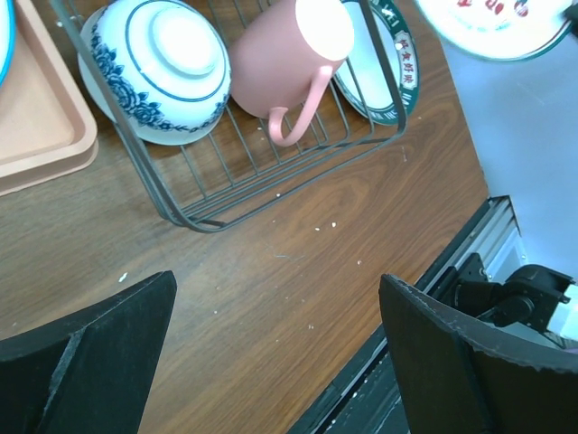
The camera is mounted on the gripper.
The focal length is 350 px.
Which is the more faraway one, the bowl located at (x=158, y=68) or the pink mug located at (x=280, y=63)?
I think the pink mug.
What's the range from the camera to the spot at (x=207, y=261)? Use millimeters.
The depth is 328 mm.
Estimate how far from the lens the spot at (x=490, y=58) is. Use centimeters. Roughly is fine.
35 cm, roughly.
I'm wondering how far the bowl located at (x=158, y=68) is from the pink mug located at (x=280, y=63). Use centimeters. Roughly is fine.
Straight line: 9 cm.
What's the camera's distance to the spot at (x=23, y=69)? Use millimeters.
The depth is 237 mm.
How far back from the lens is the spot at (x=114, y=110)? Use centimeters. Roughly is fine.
It's about 19 cm away.
